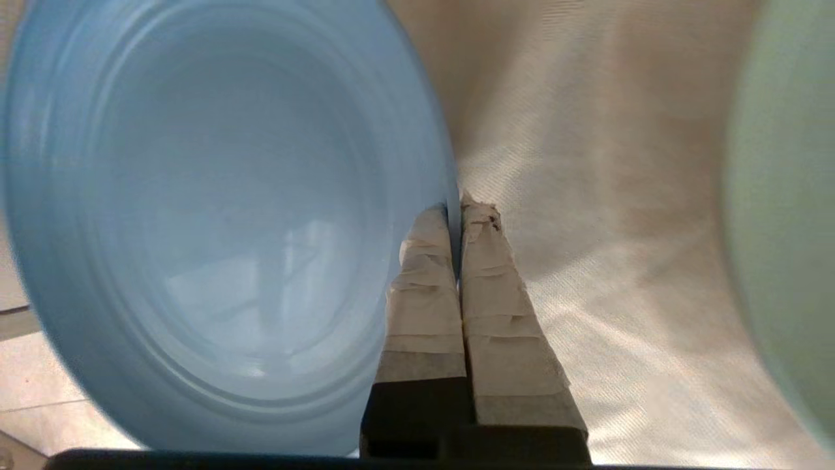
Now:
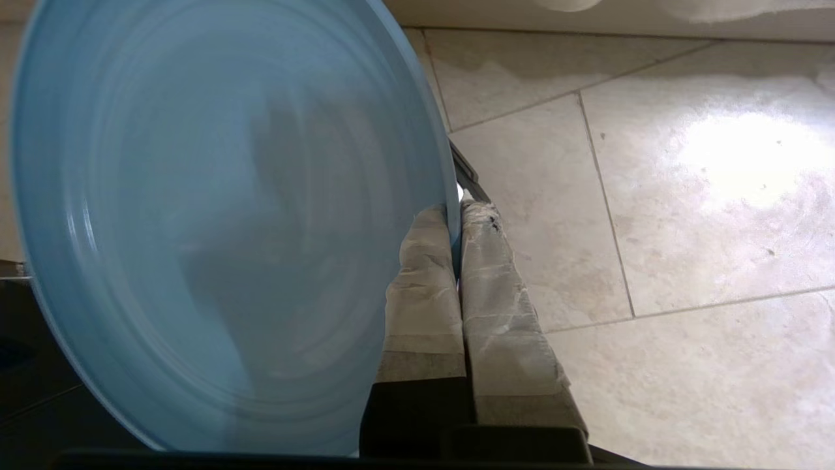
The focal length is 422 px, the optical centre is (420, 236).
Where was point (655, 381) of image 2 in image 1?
out of view
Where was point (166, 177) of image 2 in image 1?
out of view
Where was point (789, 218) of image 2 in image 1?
out of view
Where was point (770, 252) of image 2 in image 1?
out of view
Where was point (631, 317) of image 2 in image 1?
out of view
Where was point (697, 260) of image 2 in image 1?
out of view
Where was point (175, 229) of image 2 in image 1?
out of view
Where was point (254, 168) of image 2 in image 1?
out of view
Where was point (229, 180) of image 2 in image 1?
out of view
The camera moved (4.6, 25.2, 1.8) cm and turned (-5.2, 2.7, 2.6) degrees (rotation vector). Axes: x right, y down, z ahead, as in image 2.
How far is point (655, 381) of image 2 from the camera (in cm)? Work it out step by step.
Same point in image 1: out of view, so can't triangulate
Depth by eye ≈ 60.3 cm
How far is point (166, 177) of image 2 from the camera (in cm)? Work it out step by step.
Same point in image 1: out of view, so can't triangulate
Depth by eye ≈ 17.8 cm
